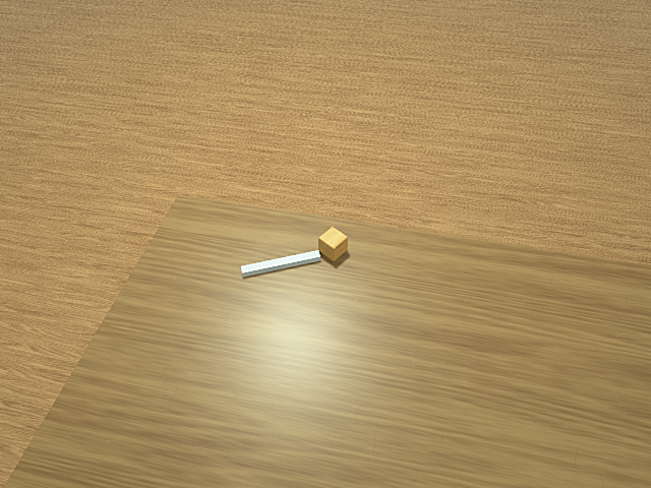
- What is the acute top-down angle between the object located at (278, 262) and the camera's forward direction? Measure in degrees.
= 76
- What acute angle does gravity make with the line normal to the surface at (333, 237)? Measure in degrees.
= 0
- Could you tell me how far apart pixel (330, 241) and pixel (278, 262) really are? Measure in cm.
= 11
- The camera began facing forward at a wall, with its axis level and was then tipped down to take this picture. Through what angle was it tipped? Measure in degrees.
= 50
